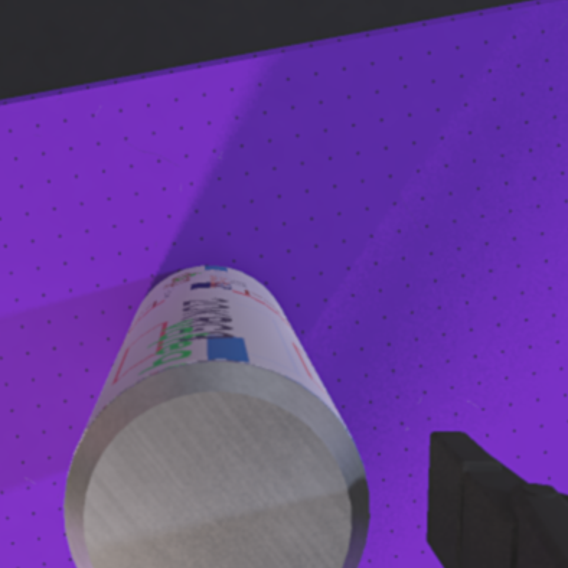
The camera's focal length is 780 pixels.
> Along the hand's own axes, what displacement gets it to the can @ 215,450 in centimetres? Format: JSON Count right and up and forward as positive.
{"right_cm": 0.4, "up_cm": 1.2, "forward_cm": -1.7}
